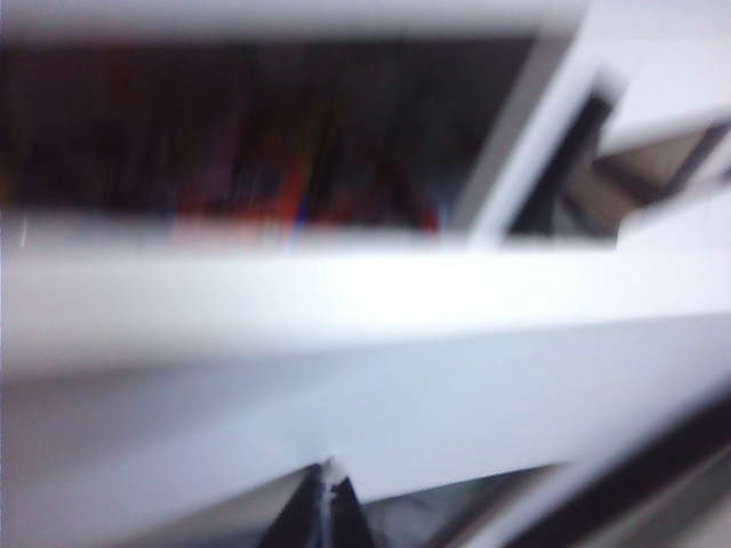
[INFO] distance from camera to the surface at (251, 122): 58.0 centimetres
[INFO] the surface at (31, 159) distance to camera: 55.1 centimetres
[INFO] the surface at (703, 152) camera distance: 46.6 centimetres
